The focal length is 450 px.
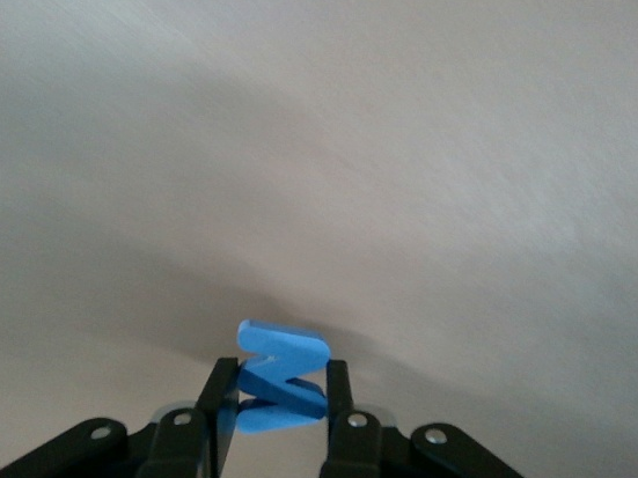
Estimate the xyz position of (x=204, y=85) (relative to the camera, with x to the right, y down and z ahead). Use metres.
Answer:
(-0.044, -0.059, 0.169)

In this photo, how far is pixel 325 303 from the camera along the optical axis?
0.606ft

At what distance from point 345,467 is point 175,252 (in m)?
0.117

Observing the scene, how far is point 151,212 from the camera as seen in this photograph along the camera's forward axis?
179 mm

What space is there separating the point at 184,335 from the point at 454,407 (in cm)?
11.9

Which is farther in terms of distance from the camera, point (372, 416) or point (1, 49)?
point (1, 49)

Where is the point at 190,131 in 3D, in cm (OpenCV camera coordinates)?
(-5.0, -4.2, 17.2)

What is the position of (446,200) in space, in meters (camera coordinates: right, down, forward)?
(0.050, -0.015, 0.176)

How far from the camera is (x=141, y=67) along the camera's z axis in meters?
0.168

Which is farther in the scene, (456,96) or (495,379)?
(495,379)

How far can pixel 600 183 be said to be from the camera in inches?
6.84

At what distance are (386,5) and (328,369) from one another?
13.2 cm

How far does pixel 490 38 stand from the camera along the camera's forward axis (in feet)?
0.539

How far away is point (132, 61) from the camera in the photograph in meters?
0.167

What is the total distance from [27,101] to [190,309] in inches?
4.10

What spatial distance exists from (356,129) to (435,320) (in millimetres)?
84

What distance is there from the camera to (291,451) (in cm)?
19.9

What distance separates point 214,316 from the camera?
0.187m

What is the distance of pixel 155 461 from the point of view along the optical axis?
0.094 meters

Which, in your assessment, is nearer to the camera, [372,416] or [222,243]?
[372,416]

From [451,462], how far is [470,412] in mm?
101
